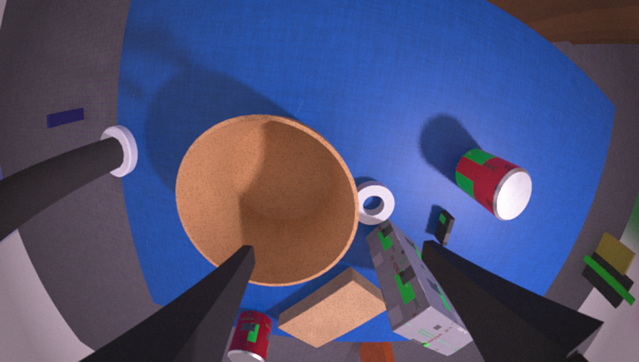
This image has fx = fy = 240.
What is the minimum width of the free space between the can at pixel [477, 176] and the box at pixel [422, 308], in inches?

about 4.6 inches

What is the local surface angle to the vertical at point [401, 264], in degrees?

about 0°

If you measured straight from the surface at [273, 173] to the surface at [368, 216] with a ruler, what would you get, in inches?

about 5.9 inches

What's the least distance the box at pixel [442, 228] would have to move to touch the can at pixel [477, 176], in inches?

about 1.7 inches

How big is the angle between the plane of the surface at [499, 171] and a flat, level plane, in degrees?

about 90°

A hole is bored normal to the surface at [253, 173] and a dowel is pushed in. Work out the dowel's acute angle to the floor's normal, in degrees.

about 0°

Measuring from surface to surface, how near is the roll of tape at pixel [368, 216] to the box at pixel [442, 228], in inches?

about 3.7 inches

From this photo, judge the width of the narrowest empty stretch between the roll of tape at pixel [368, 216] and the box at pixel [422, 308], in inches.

about 0.4 inches

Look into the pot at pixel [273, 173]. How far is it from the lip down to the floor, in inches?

about 4.9 inches

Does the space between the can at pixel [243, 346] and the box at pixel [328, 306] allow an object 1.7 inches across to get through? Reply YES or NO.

NO

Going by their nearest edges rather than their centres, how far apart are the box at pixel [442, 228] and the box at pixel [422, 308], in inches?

about 1.3 inches

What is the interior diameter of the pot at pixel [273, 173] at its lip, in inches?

about 7.0 inches

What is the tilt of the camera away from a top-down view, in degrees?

about 20°

